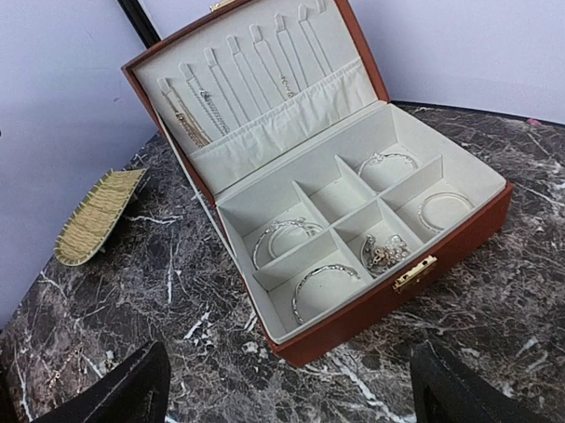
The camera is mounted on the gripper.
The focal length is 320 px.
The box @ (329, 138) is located 26.9 centimeters from the end effector's fingertips.
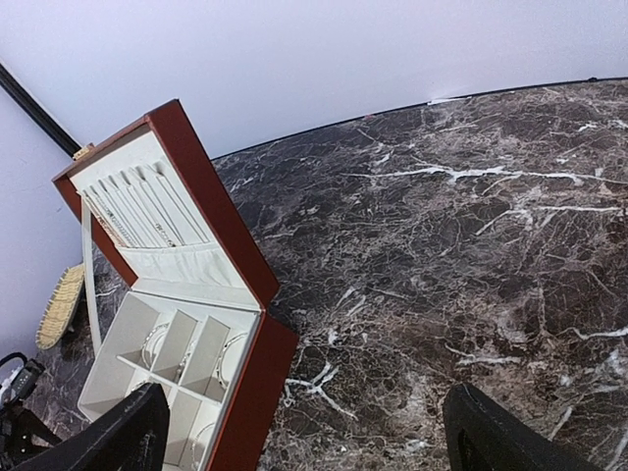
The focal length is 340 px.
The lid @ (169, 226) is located 23.3 centimeters from the end effector's fingertips.
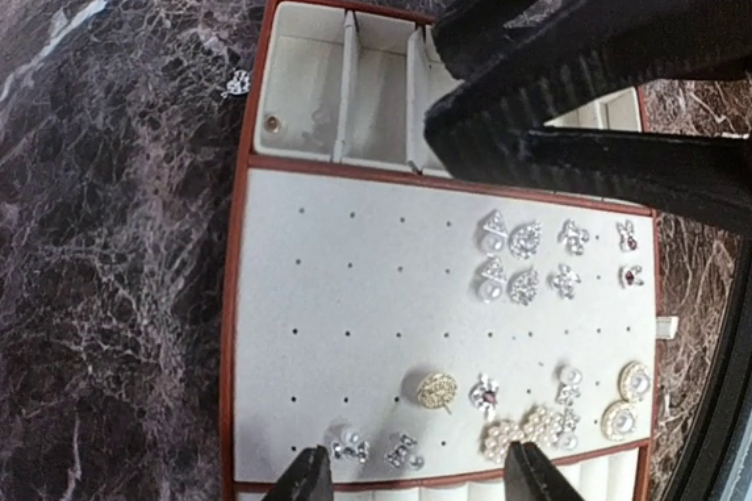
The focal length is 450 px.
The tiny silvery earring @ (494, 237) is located 7.1 centimeters from the end effector's fingertips.
